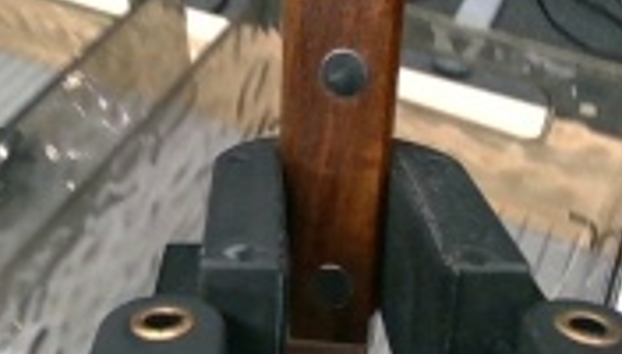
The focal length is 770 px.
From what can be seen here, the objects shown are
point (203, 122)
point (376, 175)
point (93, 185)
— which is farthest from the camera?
point (203, 122)

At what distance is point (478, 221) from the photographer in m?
0.081

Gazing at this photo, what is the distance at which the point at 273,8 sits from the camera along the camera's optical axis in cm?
31.6

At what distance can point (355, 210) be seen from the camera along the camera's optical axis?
3.55 inches

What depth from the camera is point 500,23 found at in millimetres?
1510

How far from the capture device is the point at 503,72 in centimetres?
29.2

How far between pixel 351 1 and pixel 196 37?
0.328m

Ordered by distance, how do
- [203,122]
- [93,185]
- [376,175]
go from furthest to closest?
[203,122]
[93,185]
[376,175]

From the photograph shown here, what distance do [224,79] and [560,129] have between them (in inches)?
5.07

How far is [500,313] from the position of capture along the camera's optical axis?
0.074 metres

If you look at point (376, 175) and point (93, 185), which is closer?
point (376, 175)

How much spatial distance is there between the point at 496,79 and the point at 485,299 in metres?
0.233

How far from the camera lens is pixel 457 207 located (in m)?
0.085

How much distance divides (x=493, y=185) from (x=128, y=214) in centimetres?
15.0

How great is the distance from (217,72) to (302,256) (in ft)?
0.684

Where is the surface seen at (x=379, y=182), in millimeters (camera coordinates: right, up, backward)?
(8, -1, -90)

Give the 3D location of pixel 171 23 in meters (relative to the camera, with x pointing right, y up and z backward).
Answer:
(-0.060, 0.066, -0.325)

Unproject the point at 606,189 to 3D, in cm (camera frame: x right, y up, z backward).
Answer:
(11.2, -0.4, -30.3)

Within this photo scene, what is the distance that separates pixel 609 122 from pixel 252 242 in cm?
23.9

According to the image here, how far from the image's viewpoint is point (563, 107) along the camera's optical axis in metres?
0.290

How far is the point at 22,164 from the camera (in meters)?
0.260
